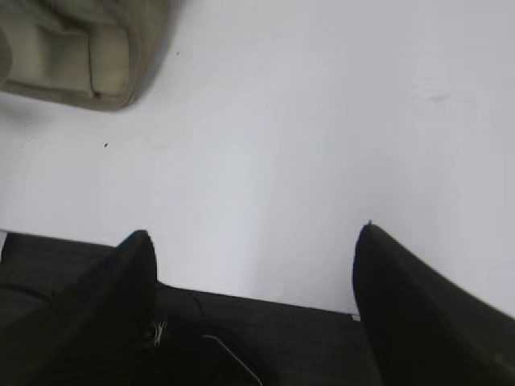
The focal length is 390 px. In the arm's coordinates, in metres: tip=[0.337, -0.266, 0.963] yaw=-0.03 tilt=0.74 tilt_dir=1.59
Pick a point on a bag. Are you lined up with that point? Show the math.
Bag: at (81, 56)
Spot straight below the gripper: (260, 285)
Offset right in the image: about -0.114 m
Offset up in the image: about 0.144 m
Image right, in the arm's axes = (cos(yaw), sin(yaw)) = (cos(-0.03), sin(-0.03)) = (1.000, -0.030)
Image up, in the arm's axes = (-sin(yaw), cos(yaw)) = (0.030, 1.000)
Move = offset right * image right + offset up * image up = -0.114 * (1.000, -0.030) + 0.144 * (0.030, 1.000) = (-0.110, 0.147) m
Goal = tip + move = (0.337, -0.266) + (-0.110, 0.147) = (0.227, -0.119) m
Distance to move = sqrt((-0.110)^2 + 0.147^2) = 0.184 m
Lined up (within 0.02 m)? 0.184 >= 0.02, so no
